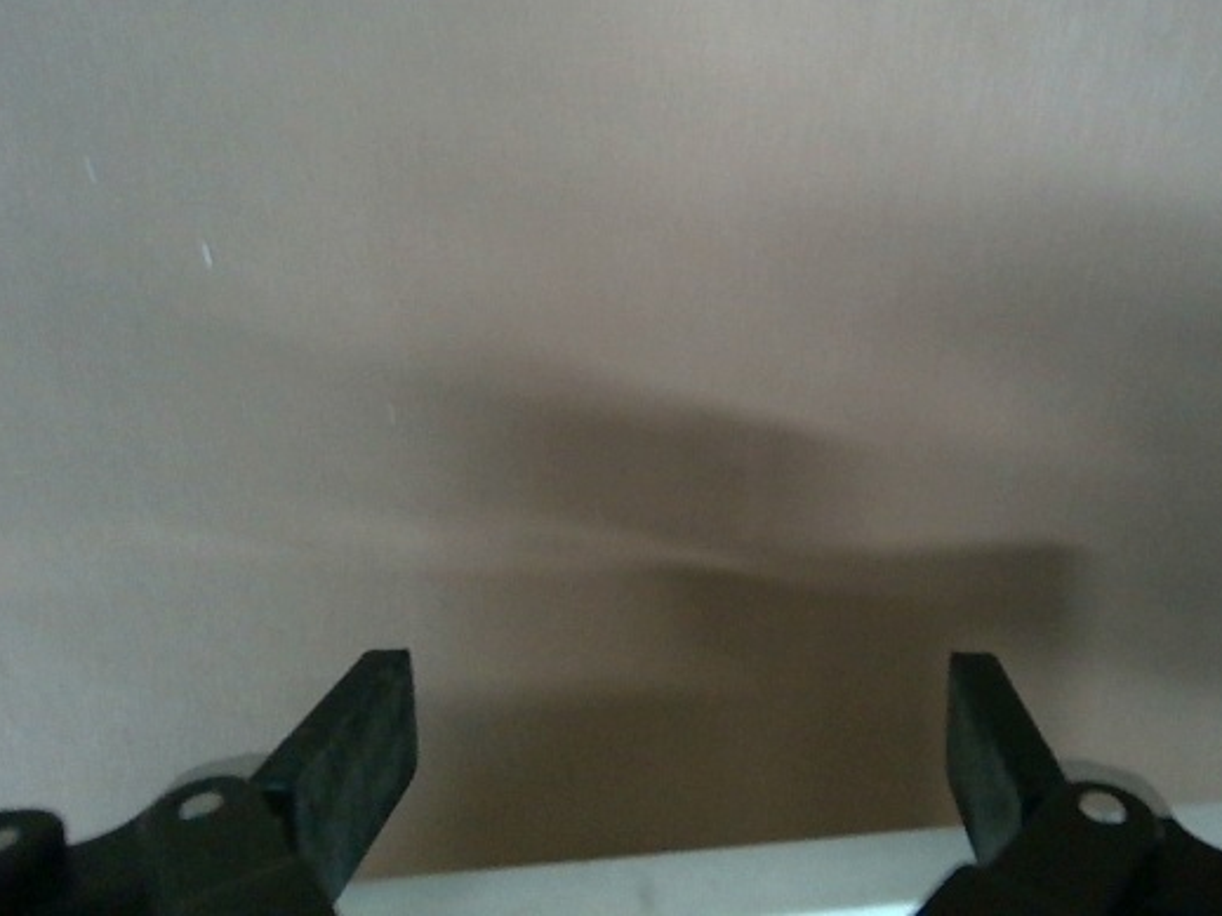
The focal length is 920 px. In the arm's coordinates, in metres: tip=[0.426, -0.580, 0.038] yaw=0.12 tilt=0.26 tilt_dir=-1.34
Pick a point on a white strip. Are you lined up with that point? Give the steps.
White strip: at (681, 884)
Spot straight below the gripper: (684, 570)
Error right in the image ≈ 0.001 m
Error up in the image ≈ -0.005 m
Image right, in the arm's axes = (cos(yaw), sin(yaw)) = (cos(0.12), sin(0.12)) = (0.993, 0.120)
Image up, in the arm's axes = (-sin(yaw), cos(yaw)) = (-0.120, 0.993)
Move = error right · image right + error up · image up = 0.001 · (0.993, 0.120) + (-0.005) · (-0.120, 0.993) = (0.002, -0.005) m
Target = tip + move = (0.426, -0.580) + (0.002, -0.005) = (0.428, -0.585) m
Distance to move = √(0.002² + (-0.005)²) = 0.005 m
Lined up (within 0.02 m)? 0.005 < 0.02, so yes
